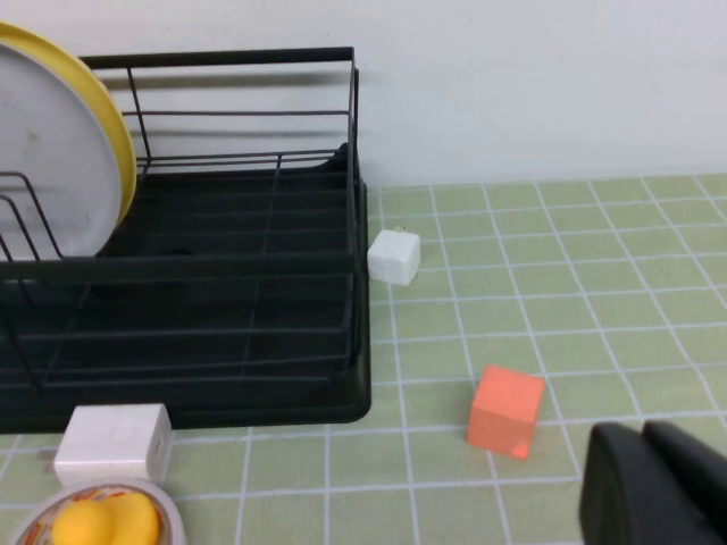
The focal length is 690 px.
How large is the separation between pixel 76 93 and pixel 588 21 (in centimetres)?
41.5

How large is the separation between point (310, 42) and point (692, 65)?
33.8 cm

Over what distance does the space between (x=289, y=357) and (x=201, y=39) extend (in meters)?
0.310

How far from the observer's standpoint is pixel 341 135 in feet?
2.154

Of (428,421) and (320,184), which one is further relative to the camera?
(320,184)

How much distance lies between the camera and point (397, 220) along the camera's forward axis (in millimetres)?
611

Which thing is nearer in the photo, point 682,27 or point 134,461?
point 134,461

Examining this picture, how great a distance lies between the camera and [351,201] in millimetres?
418

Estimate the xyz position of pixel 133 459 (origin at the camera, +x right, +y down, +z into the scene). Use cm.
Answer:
(-12.9, 9.8, 39.4)

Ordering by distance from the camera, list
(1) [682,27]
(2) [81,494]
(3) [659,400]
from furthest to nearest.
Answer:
(1) [682,27] → (3) [659,400] → (2) [81,494]

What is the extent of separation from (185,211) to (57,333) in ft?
0.534

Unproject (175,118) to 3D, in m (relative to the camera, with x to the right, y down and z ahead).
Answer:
(-0.172, -0.157, 0.641)

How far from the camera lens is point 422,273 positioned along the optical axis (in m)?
0.557

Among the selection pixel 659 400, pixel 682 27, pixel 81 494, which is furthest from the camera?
pixel 682 27

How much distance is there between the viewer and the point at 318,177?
0.634m

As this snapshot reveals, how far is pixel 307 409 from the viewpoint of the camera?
0.437m

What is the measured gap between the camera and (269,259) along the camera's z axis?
368mm

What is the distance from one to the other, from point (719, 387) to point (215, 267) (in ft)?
1.121

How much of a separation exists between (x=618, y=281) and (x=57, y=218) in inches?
17.38

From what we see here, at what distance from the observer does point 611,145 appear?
0.665 m

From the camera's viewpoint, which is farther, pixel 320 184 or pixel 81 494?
pixel 320 184

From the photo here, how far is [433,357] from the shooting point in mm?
487

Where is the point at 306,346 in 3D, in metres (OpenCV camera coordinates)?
(-0.036, 0.039, 0.455)
